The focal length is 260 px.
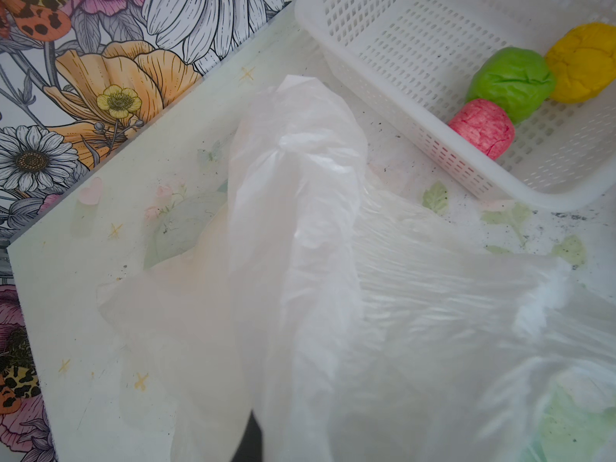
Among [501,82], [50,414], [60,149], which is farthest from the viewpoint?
[60,149]

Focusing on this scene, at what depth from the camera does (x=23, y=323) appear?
427 mm

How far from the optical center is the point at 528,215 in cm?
32.4

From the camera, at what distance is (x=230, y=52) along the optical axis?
0.463 meters

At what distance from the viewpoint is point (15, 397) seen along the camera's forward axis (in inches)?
14.35

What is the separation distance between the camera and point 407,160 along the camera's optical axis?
1.172ft

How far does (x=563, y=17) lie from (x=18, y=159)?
775 millimetres

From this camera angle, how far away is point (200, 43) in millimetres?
419

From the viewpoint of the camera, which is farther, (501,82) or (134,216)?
(134,216)

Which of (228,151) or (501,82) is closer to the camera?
(501,82)

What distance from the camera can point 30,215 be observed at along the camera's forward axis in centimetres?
44.3

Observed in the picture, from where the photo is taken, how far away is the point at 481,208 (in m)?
0.332

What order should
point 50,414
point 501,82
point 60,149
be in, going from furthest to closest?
point 60,149 → point 50,414 → point 501,82

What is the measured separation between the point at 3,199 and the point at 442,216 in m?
0.690

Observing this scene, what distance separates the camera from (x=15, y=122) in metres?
0.331

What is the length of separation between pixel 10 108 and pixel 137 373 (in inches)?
15.32

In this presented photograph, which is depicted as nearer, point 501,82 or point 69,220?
point 501,82

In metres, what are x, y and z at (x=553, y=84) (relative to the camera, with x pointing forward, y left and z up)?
(0.297, -0.257, 0.145)

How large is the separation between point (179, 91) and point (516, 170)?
53.2 centimetres

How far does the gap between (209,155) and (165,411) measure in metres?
0.344

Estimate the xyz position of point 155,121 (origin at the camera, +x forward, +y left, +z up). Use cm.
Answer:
(46.0, 28.9, 19.4)

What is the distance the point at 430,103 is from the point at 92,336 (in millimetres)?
577

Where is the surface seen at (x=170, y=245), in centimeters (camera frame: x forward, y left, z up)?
(37.9, 21.1, -2.1)
